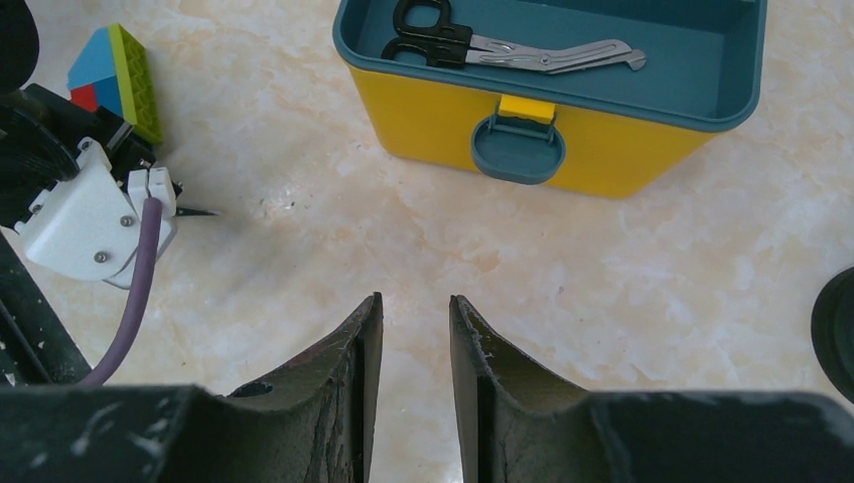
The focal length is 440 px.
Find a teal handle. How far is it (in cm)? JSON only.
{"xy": [517, 145], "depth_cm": 23.0}
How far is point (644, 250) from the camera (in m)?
0.323
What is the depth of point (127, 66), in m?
0.342
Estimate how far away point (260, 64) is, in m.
0.373
